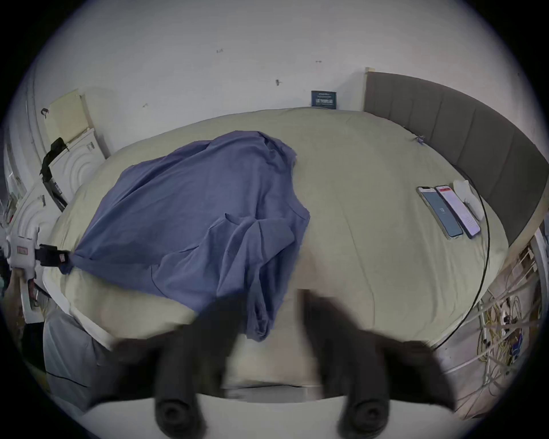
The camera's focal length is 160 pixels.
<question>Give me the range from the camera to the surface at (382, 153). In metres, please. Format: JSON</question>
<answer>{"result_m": 0.360}</answer>
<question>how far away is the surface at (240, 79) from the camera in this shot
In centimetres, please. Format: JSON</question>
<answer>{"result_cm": 75.3}</answer>
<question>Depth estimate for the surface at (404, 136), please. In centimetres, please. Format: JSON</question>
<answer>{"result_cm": 43.3}</answer>
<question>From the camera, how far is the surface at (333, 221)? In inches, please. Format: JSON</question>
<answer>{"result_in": 9.2}</answer>
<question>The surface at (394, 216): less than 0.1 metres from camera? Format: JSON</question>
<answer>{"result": false}</answer>
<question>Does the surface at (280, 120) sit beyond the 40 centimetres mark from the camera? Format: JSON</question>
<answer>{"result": true}</answer>
